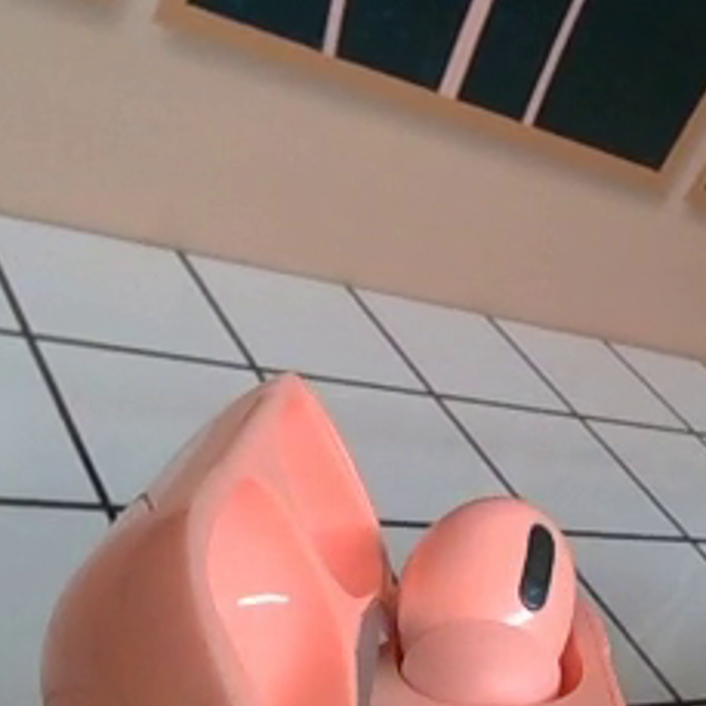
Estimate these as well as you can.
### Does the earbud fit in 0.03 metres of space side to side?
yep

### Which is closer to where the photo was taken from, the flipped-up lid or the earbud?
flipped-up lid

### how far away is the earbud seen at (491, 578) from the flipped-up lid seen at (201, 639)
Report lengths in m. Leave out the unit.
0.037

